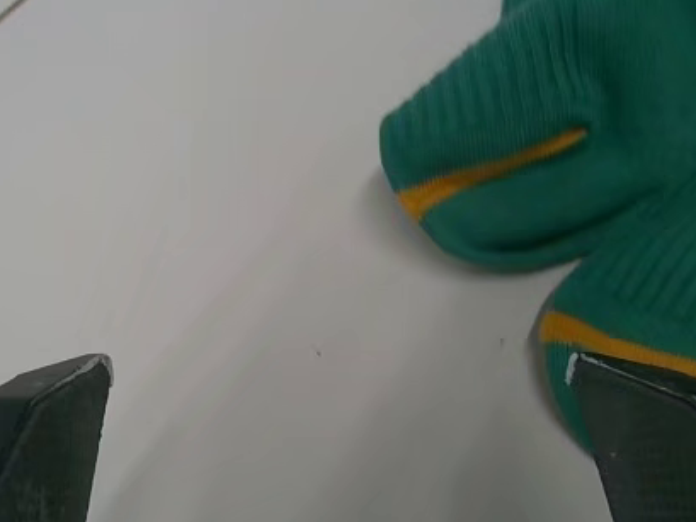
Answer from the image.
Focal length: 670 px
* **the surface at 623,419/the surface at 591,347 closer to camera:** The surface at 623,419
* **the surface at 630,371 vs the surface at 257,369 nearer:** The surface at 630,371
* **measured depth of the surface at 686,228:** 156 mm
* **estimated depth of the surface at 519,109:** 154 mm
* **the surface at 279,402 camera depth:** 157 mm
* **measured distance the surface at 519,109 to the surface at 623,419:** 84 mm
